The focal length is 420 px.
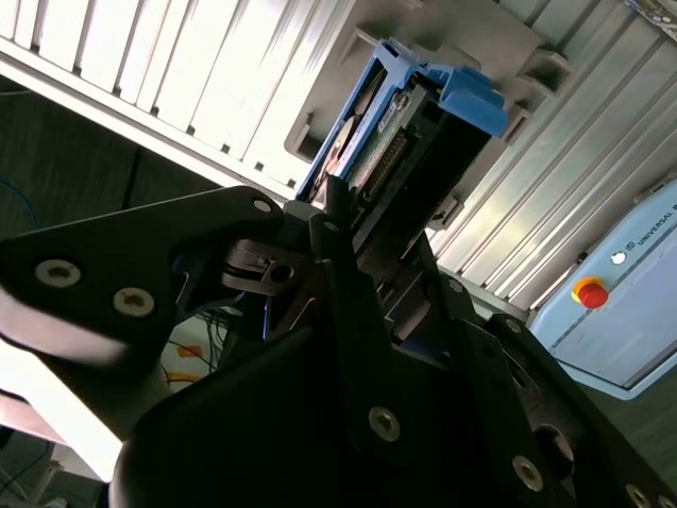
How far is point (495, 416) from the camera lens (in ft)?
0.257

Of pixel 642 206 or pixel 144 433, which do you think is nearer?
pixel 144 433

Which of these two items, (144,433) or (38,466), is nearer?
(144,433)

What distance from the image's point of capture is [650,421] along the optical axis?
192.9 cm

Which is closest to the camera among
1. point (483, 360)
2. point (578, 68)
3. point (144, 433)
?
point (144, 433)

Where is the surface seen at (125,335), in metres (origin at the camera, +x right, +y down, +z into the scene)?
(-0.033, 0.012, 0.064)

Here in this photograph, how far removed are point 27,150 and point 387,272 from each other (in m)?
1.552

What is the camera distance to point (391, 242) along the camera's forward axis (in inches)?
5.22

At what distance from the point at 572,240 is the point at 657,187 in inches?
3.95

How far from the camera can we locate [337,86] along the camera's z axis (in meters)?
0.409

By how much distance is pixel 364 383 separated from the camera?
0.236ft

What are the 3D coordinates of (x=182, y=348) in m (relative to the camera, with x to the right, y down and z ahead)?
(-0.554, 0.334, 1.487)

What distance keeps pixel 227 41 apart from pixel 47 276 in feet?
1.284

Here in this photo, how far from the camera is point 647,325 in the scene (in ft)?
1.733

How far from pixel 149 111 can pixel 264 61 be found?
0.131 m

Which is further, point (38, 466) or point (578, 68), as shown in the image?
point (38, 466)

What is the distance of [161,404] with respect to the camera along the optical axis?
2.43 inches

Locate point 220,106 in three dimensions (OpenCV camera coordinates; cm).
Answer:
(-12.0, -15.0, 42.7)

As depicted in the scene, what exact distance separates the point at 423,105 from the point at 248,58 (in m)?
0.334

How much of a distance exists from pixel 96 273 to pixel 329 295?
4.4 centimetres

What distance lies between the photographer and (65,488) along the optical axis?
1.896 metres

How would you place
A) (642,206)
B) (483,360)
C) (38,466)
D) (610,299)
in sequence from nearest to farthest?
(483,360)
(642,206)
(610,299)
(38,466)

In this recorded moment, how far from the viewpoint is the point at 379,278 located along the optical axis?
138 millimetres
